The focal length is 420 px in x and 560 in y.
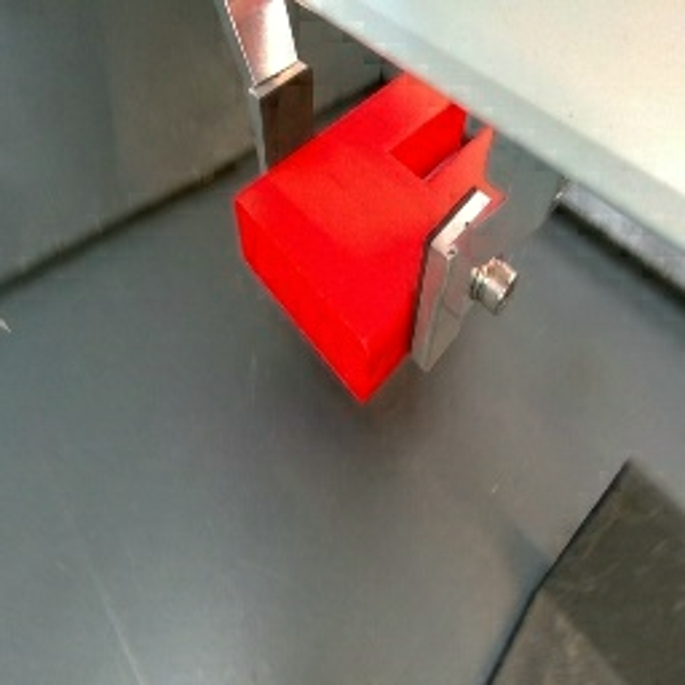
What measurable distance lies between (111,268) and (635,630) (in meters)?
0.222

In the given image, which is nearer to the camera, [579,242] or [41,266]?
[41,266]

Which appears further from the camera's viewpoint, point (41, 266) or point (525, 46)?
point (41, 266)

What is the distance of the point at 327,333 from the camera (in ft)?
0.423

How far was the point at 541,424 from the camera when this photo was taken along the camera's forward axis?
170 millimetres

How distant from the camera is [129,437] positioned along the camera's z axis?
0.503 ft

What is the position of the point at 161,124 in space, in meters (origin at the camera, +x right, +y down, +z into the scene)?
(-0.086, -0.082, 0.206)

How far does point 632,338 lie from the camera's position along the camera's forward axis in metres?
0.196

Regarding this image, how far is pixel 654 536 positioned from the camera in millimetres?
117

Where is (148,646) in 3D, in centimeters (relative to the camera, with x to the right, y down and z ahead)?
(-5.5, 6.7, 12.2)

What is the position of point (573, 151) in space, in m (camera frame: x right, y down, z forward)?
(0.037, -0.022, 0.063)

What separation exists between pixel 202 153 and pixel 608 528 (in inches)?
8.38

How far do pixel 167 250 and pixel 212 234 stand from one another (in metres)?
0.023

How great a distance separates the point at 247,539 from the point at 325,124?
20.0cm

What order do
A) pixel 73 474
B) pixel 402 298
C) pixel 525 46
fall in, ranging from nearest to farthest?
pixel 525 46, pixel 402 298, pixel 73 474

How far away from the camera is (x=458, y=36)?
0.230 feet

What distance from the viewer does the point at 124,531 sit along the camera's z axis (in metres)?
0.137

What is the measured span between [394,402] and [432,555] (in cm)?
4.7

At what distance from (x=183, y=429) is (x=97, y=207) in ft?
0.317

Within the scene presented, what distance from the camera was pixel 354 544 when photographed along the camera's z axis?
0.462 ft

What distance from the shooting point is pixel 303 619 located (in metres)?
0.129

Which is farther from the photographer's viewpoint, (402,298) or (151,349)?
(151,349)

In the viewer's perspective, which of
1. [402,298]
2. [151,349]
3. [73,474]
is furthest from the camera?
[151,349]
